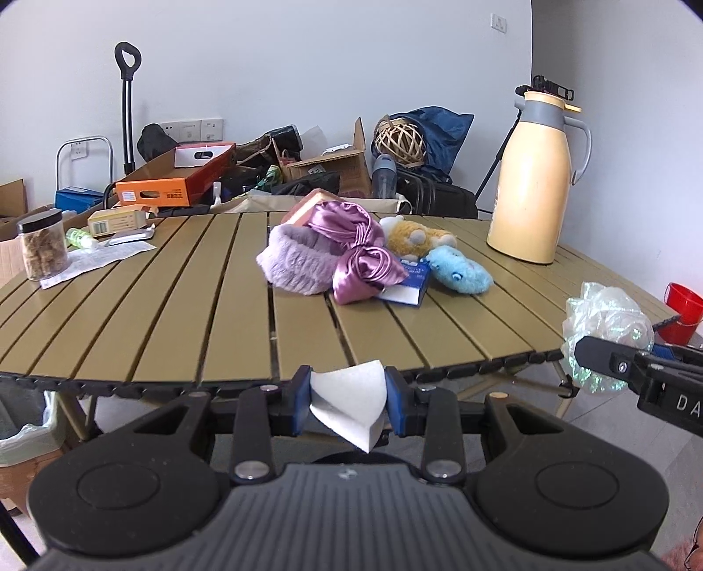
Operator: How far away does point (395, 398) sit from the point where this was shot, in m?
Robot: 0.108 m.
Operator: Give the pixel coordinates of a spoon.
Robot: Not visible.
Operator: From this vantage point, how far off is the paper scrap @ (347, 395), in m?
Robot: 0.130 m.
Operator: Where along the depth axis is the table @ (185, 281), counting from the camera, in m?
Robot: 0.370 m.
Operator: Does point (431, 156) appear deeper in the image than the orange box @ (154, 193)?
Robot: Yes.
